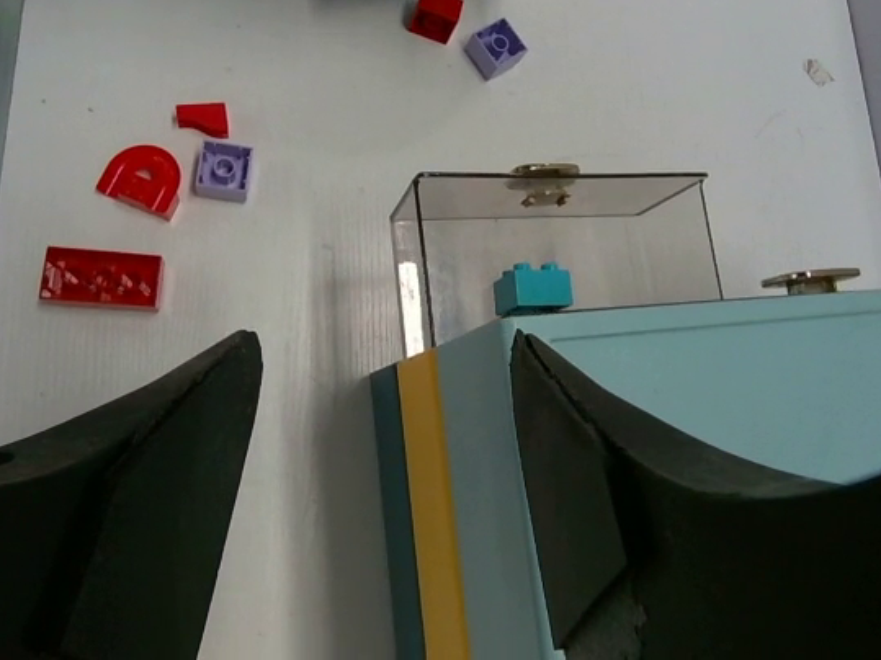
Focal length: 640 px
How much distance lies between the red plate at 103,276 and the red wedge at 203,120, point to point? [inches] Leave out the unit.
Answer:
4.7
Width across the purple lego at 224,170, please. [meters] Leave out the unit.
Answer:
0.033
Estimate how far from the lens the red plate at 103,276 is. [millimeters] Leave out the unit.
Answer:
376
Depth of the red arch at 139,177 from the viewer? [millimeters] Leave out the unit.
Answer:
401
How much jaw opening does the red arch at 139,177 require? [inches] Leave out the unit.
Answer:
1.9
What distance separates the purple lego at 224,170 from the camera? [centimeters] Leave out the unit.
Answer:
41.9
